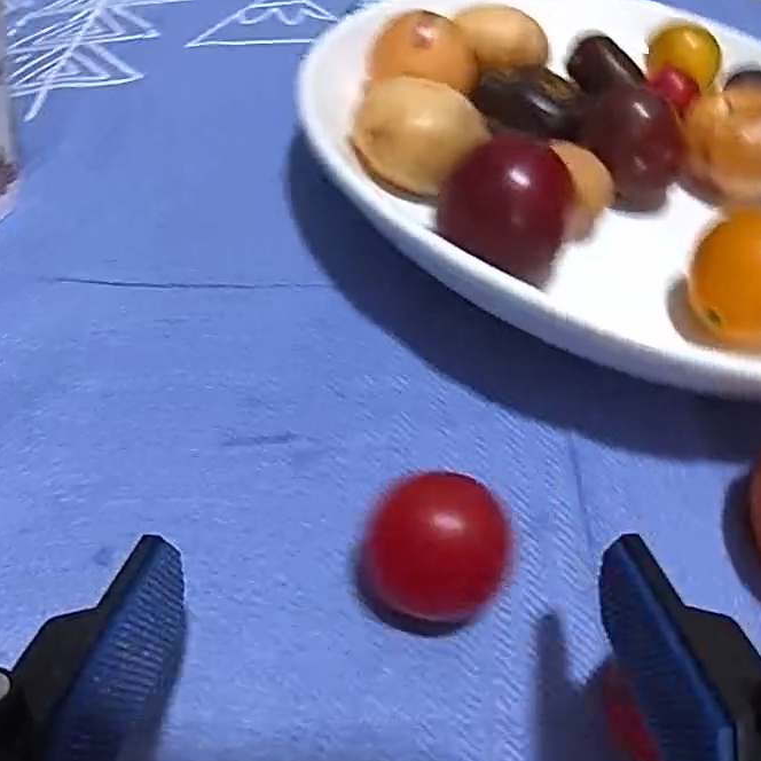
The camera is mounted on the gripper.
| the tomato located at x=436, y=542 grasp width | 2.8 centimeters |
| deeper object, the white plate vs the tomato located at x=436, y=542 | The white plate |
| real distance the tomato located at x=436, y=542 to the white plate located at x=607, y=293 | 10.7 centimeters |
